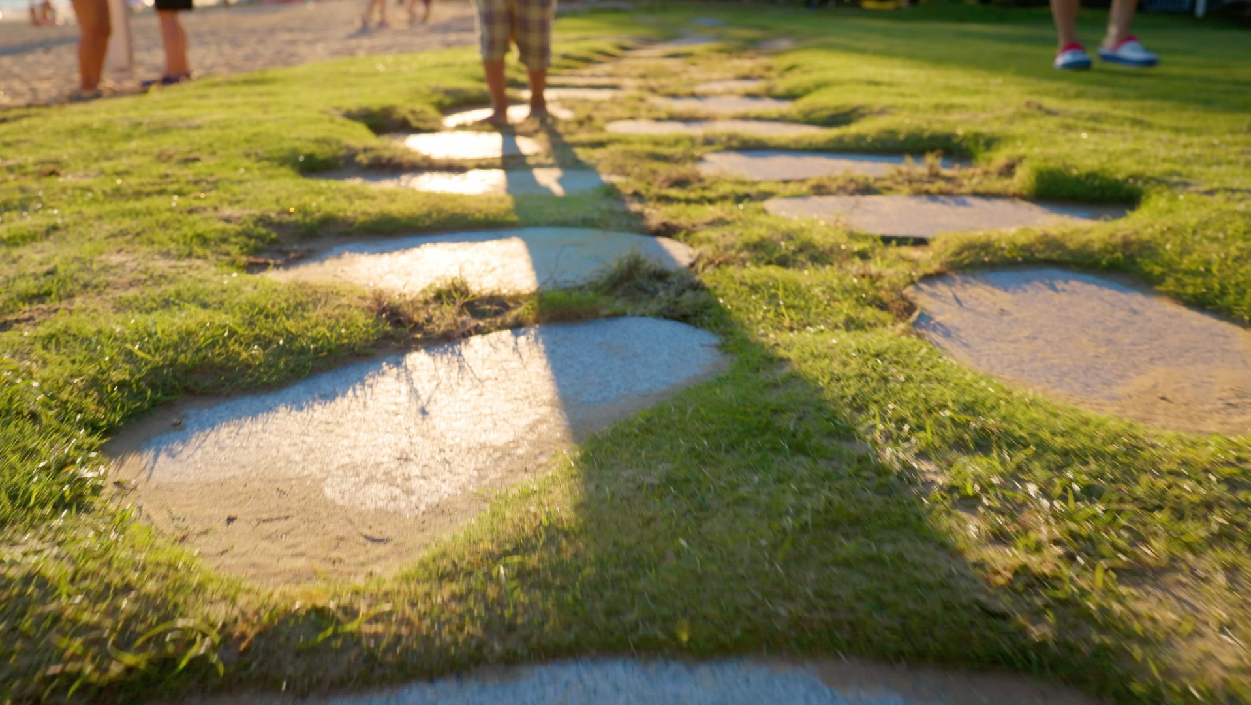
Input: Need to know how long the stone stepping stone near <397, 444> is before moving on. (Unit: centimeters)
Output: 80 centimeters
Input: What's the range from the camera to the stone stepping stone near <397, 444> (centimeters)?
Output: 137 centimeters
